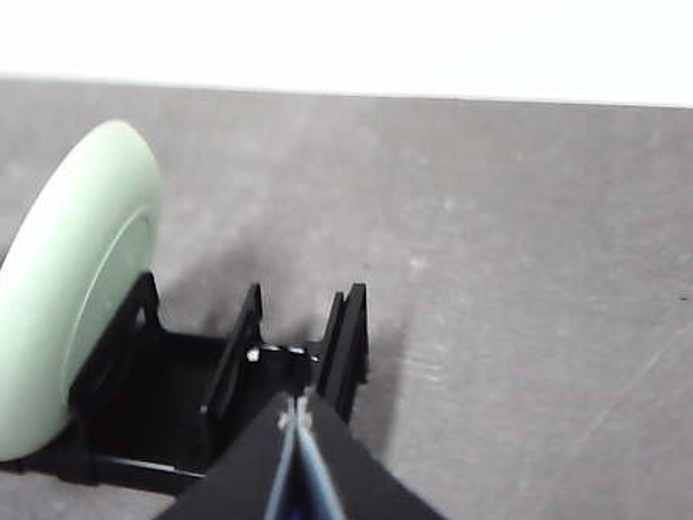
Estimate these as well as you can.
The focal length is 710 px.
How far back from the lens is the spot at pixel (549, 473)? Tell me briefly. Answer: The depth of the spot at pixel (549, 473) is 40.8 cm.
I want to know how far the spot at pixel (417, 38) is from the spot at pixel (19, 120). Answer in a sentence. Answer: The distance of the spot at pixel (417, 38) from the spot at pixel (19, 120) is about 43.3 cm.
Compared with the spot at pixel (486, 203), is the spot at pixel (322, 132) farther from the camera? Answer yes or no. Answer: Yes
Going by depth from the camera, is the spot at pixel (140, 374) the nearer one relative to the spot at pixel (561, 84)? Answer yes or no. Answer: Yes
